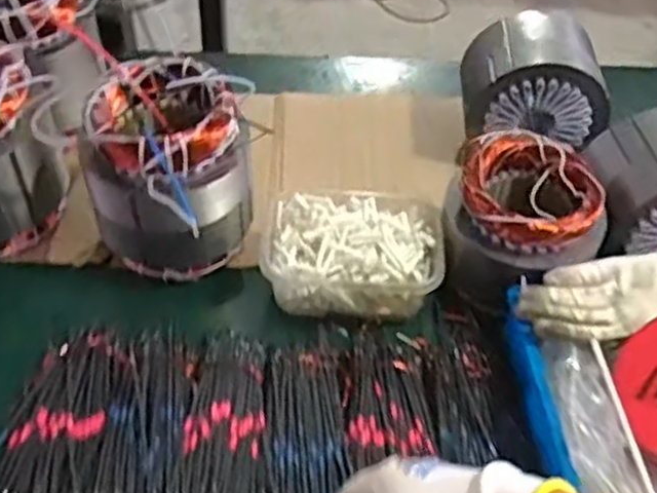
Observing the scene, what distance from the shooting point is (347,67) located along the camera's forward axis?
3.424 ft

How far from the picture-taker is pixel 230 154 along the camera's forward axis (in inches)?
28.70

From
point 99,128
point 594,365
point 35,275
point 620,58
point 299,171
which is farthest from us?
point 620,58

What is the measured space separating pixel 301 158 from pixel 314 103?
0.332ft

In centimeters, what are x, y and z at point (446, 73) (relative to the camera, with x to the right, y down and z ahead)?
(15.7, -23.1, 103.3)

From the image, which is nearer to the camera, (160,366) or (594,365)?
(594,365)

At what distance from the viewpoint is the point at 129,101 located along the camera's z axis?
748mm

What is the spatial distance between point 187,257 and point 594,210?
387mm

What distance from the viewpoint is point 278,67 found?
1.013m

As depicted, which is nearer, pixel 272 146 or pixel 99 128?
pixel 99 128

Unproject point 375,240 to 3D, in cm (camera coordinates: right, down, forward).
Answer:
(4.5, -0.5, 74.0)

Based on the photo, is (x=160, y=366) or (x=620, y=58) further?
(x=620, y=58)

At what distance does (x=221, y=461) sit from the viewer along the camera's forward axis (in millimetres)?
617

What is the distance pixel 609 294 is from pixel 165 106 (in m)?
0.453

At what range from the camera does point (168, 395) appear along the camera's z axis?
65.9cm

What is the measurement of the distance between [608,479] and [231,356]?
32.8 cm

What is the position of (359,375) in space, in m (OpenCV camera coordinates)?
(0.028, 0.116, 0.692)

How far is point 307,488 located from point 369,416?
85 mm

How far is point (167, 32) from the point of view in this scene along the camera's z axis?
97.63 inches

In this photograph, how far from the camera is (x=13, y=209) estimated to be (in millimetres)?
751

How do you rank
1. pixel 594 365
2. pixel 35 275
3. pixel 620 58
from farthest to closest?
pixel 620 58
pixel 35 275
pixel 594 365

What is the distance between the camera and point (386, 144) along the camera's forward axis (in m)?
0.970

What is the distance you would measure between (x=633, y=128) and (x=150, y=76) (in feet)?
1.564
